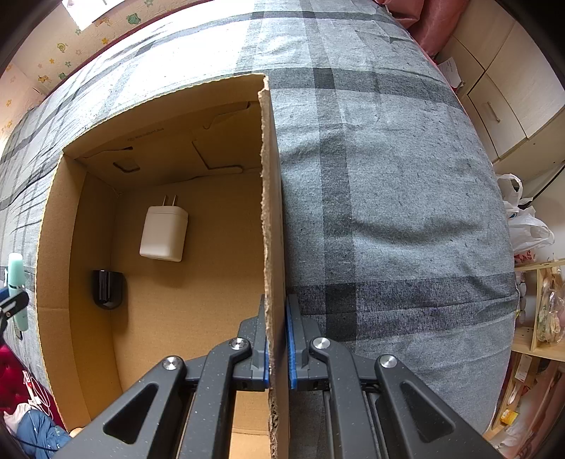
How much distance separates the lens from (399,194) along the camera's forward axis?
0.191 meters

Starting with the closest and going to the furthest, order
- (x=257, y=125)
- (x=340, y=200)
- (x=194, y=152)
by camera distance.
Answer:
(x=257, y=125) < (x=194, y=152) < (x=340, y=200)

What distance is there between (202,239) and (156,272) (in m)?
0.063

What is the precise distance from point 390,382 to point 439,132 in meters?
0.291

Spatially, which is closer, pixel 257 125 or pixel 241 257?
pixel 257 125

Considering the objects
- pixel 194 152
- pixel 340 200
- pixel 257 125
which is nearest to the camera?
pixel 257 125

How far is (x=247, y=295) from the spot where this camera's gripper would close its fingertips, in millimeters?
69

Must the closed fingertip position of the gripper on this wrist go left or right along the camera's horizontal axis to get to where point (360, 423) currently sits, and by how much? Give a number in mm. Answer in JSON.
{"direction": "right", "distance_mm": 21}

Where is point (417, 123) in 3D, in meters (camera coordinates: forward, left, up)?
(0.203, -0.176, 0.154)

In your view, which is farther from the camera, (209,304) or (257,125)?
(209,304)

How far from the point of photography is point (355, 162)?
0.665 feet

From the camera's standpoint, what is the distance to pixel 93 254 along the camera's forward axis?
0.178 meters

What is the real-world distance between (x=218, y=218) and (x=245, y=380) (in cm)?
16.4

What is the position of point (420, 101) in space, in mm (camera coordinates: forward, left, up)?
(208, -201, 204)

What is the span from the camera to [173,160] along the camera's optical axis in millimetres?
182

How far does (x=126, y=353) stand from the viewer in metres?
0.187

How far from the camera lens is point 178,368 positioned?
6.2 centimetres

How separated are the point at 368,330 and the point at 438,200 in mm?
154

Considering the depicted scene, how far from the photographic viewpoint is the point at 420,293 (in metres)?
0.171

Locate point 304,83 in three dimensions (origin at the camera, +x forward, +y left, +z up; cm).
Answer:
(23.0, -3.5, 21.5)

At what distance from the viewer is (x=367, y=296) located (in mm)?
179

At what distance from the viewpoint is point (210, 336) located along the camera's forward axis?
18.6 cm

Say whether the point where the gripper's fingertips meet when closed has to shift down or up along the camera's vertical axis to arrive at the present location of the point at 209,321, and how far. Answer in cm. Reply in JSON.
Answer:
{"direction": "down", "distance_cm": 3.6}

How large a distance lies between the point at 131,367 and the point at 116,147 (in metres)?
0.241

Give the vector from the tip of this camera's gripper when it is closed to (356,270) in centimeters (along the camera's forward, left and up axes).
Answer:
(5.5, -6.8, 1.4)

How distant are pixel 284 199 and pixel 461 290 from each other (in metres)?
0.208

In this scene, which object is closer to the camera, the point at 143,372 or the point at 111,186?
the point at 143,372
